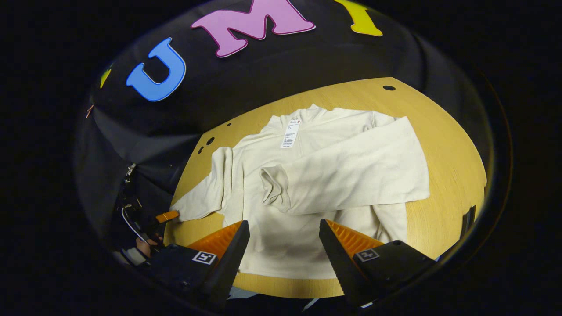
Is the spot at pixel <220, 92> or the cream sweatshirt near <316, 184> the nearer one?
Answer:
Looks like the cream sweatshirt near <316, 184>.
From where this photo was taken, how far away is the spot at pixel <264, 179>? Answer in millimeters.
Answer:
Roughly 256 mm.
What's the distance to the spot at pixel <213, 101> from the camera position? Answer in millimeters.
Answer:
Estimated at 515 mm.
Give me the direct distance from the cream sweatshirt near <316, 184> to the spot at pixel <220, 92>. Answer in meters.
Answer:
It comes to 0.549 m.
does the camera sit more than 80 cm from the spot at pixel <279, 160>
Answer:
No
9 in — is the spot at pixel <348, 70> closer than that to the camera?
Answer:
No
